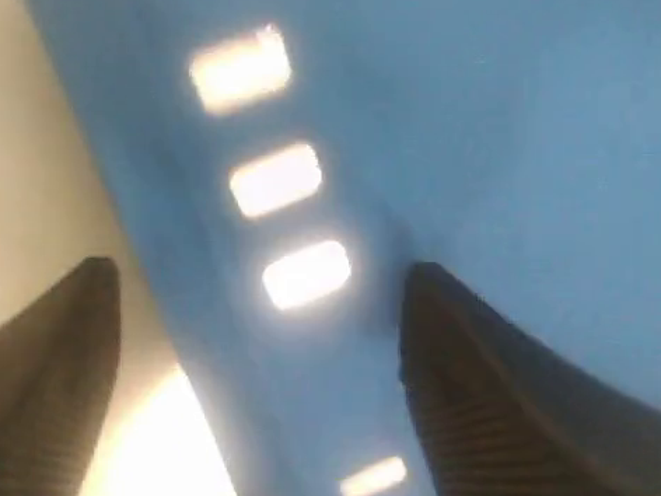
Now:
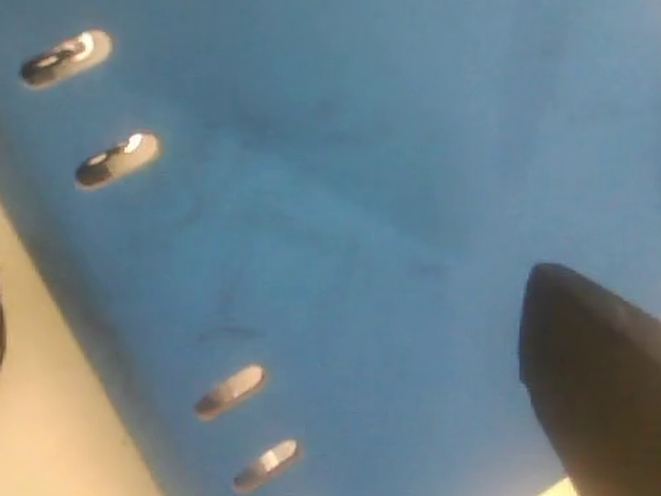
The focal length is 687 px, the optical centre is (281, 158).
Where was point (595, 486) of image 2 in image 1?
on the gripper
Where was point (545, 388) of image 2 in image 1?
on the gripper
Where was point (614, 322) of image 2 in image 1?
on the gripper
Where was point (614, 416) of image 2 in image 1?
on the gripper
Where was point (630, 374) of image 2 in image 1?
on the gripper
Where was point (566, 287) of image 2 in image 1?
on the gripper
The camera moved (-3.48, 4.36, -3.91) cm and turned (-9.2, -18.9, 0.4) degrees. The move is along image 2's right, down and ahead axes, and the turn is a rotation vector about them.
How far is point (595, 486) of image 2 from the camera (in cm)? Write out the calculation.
Same point in image 1: it moves with the camera, so can't triangulate
Depth by eye: about 9.5 cm
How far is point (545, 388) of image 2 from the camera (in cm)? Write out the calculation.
Same point in image 1: it moves with the camera, so can't triangulate
Depth by eye: about 10.9 cm
